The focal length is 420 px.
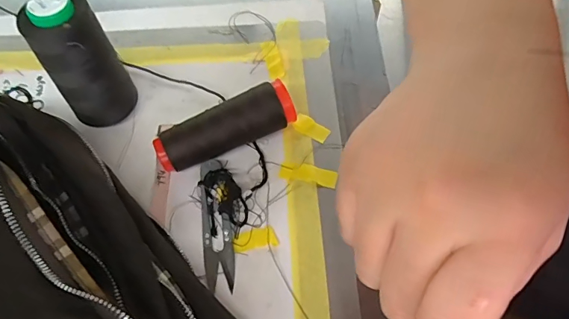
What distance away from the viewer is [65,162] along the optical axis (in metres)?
0.289

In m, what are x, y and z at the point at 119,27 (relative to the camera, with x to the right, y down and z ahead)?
(-0.169, -0.136, 0.434)

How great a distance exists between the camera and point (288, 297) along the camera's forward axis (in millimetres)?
298

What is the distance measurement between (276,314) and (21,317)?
0.156 metres

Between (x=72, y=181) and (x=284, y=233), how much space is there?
152 mm

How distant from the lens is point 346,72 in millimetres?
398

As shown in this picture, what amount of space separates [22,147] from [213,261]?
0.154 m

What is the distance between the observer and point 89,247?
0.879ft

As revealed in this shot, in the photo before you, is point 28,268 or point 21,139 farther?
point 21,139

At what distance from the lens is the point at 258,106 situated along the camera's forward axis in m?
0.336

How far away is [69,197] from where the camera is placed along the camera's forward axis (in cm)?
28.2

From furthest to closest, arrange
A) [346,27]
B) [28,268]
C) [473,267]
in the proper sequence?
[346,27], [28,268], [473,267]

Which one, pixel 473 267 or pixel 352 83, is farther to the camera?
pixel 352 83

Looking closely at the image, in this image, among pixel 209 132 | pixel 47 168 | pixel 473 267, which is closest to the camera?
pixel 473 267

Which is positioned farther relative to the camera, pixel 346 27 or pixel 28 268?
pixel 346 27

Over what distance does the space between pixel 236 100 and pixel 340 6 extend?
184mm

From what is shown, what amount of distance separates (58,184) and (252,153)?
0.146 metres

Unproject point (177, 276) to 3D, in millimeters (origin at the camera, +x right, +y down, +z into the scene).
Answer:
(-71, 77, 279)

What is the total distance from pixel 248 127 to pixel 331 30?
160 mm

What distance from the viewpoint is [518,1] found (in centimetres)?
16.2

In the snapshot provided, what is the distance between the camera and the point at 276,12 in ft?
1.430

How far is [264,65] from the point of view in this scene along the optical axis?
404mm

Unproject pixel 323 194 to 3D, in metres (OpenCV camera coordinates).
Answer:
(0.031, 0.028, 0.339)
